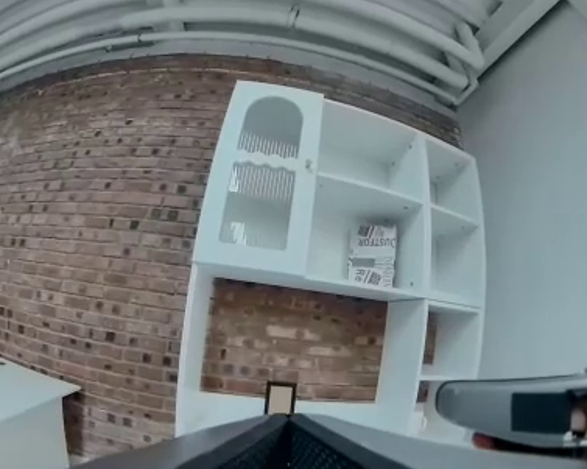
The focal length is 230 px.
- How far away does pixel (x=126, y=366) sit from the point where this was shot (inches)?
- Measured from the camera, pixel (x=126, y=366) is 27.7 inches away.
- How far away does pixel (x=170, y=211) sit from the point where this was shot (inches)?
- Measured from the camera, pixel (x=170, y=211) is 36.7 inches away.
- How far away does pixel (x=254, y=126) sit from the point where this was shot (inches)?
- Measured from the camera, pixel (x=254, y=126) is 28.7 inches away.
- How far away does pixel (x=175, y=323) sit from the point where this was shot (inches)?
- Measured from the camera, pixel (x=175, y=323) is 31.4 inches away.
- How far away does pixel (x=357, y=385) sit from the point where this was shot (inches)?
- Measured from the camera, pixel (x=357, y=385) is 32.8 inches away.
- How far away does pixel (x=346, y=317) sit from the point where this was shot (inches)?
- Measured from the camera, pixel (x=346, y=317) is 36.1 inches away.
